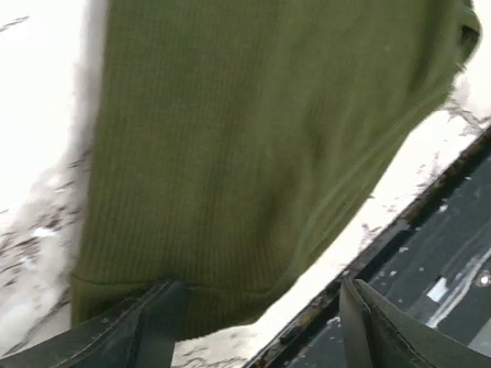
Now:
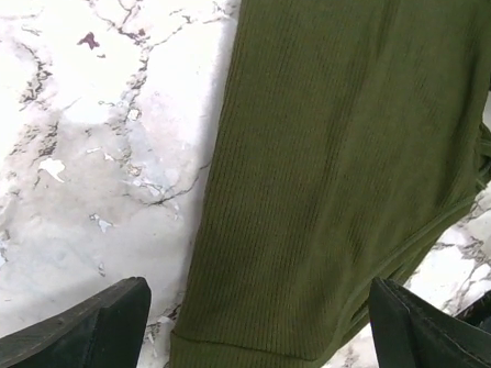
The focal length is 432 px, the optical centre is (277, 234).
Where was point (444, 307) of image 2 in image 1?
[416, 174]
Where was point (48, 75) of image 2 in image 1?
out of view
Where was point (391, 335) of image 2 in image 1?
on the gripper
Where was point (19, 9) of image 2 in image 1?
out of view
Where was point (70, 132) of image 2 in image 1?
out of view
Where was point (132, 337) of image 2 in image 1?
on the gripper
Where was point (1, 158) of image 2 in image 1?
out of view
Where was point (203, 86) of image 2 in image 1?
out of view
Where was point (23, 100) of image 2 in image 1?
out of view
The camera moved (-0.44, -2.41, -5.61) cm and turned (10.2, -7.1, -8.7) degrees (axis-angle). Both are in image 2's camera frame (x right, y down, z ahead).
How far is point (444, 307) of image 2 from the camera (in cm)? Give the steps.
In image 1: (416, 174)
Lens distortion: small
Without the rotation = (416, 174) rotated by (-10.2, 7.1, 8.7) degrees = (479, 277)
Disparity in x = 479 - 444 = 35 px
Pixels from centre = 479 - 277 = 202 px
Depth = (focal length * move right - pixels from centre * move ahead) / disparity = (432 * (-0.44) - 202 * (-5.61)) / 35 = (-190.08 - (-1133.22)) / 35 = 943.14 / 35 = 26.9 cm
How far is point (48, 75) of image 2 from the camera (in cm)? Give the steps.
In image 1: out of view, so can't triangulate
Depth by eye ≈ 14.9 cm
